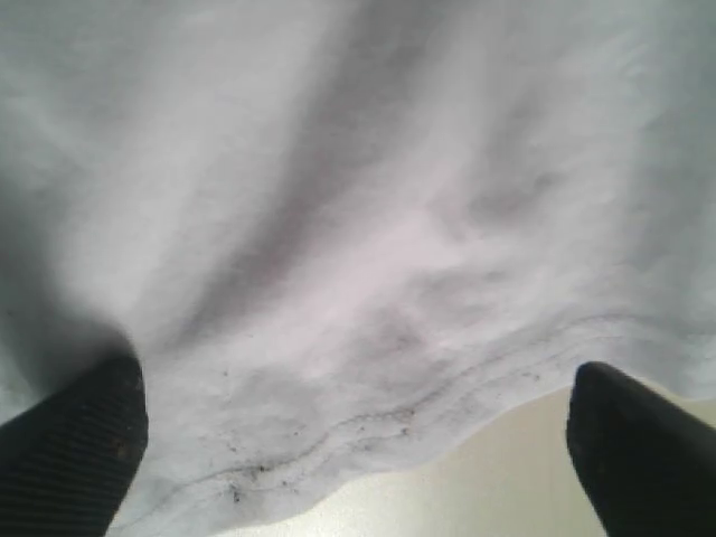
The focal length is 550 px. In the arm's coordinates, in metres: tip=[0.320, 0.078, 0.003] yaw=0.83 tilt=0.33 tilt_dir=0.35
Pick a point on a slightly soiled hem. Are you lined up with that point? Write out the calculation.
Slightly soiled hem: at (369, 430)
Going straight down, the gripper lands at: (339, 349)
Error right in the image ≈ 0.009 m
Error up in the image ≈ -0.027 m
Image right, in the arm's axes = (cos(yaw), sin(yaw)) = (cos(0.83), sin(0.83)) = (0.675, 0.738)
Image up, in the arm's axes = (-sin(yaw), cos(yaw)) = (-0.738, 0.675)
Move = error right × image right + error up × image up = 0.009 × (0.675, 0.738) + (-0.027) × (-0.738, 0.675) = (0.026, -0.012) m
Goal = tip + move = (0.320, 0.078) + (0.026, -0.012) = (0.346, 0.066) m
Length of the move = √(0.026² + (-0.012)²) = 0.029 m
Lined up (within 0.02 m)? 0.029 ≥ 0.02, so no
